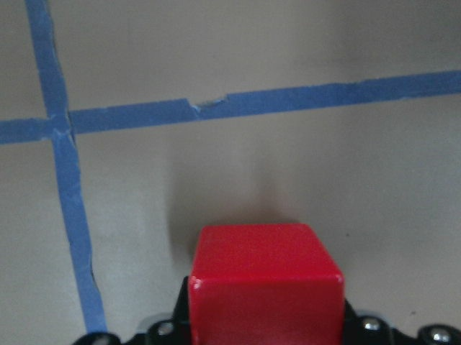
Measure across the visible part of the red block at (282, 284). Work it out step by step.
Actual size ≈ 5.0 cm
Opposite edges: (189, 284), (343, 284)
Size in the image = 343 - 189 = 154 px
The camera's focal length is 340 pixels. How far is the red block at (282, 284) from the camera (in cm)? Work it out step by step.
Distance from the camera = focal length × actual size / size in the image = 340 × 5.0 / 154 = 11.0 cm
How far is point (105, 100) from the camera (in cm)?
13.9
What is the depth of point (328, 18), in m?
0.14
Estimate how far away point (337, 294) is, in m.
0.11
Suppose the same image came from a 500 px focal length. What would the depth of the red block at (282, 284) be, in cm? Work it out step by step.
Distance from the camera = focal length × actual size / size in the image = 500 × 5.0 / 154 = 16.2 cm
